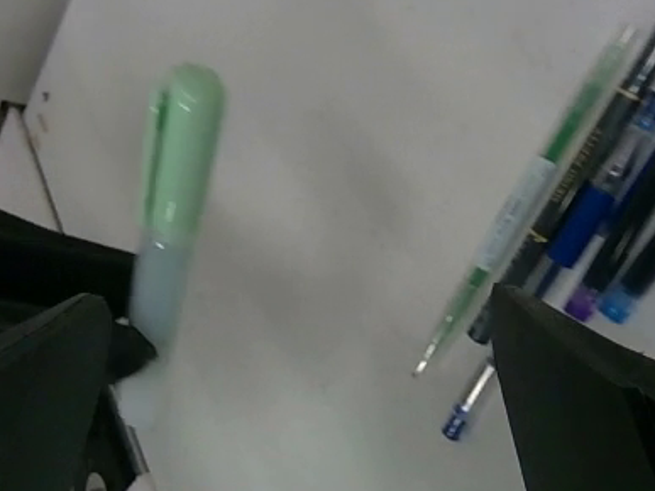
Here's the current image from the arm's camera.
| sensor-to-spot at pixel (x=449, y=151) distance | 28.0 cm. |
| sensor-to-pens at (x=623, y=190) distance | 22.3 cm. |
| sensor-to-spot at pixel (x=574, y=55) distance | 24.2 cm. |
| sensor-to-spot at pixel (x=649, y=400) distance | 8.5 cm. |
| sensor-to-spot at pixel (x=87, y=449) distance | 49.0 cm. |
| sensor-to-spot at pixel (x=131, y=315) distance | 19.7 cm. |
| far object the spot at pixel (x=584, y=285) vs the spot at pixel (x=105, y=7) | The spot at pixel (x=105, y=7). |
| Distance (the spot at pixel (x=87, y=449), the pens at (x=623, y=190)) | 41.8 cm. |
